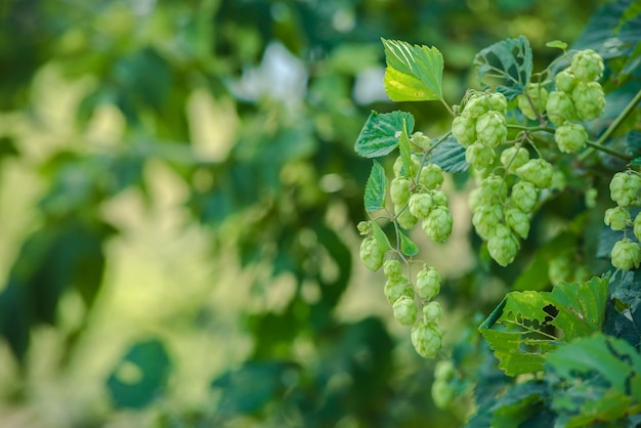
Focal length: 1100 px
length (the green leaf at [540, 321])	9 cm
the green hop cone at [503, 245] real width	2 cm
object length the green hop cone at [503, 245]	3 cm
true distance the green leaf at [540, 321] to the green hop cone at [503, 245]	7 cm
